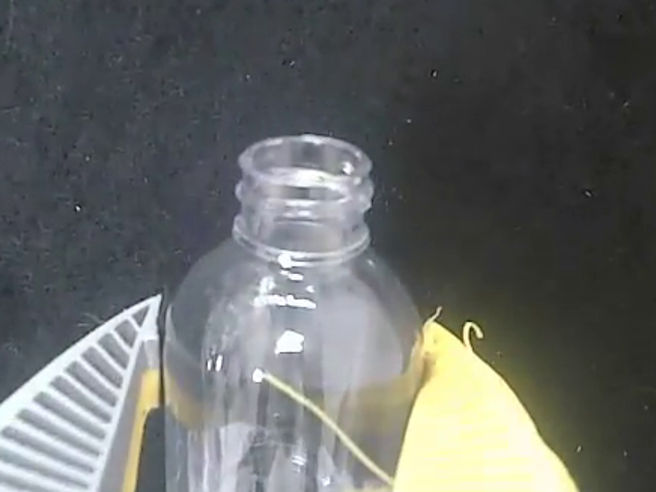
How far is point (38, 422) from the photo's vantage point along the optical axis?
3.68 inches

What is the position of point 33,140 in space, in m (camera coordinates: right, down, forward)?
(-0.070, -0.025, 0.157)

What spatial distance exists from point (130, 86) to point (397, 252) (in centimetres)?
7.8

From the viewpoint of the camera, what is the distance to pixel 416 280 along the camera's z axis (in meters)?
0.180

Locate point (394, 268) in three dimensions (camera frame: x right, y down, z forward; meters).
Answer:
(0.017, 0.006, 0.178)

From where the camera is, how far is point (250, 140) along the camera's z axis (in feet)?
0.540

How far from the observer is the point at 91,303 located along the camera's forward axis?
170 millimetres

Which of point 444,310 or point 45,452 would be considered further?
point 444,310

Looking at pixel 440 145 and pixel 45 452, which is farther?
pixel 440 145

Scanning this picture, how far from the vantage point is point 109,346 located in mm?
112

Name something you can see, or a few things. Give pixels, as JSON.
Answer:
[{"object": "clear open-necked bottle", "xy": [298, 324]}]

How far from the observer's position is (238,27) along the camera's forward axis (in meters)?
0.157

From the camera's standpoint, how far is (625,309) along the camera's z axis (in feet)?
0.620

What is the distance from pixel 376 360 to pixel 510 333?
89 millimetres

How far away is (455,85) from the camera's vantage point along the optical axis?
168 millimetres

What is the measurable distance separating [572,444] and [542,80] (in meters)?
0.099

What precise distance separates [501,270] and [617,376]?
1.77 inches

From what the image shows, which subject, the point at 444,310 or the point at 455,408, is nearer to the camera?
the point at 455,408
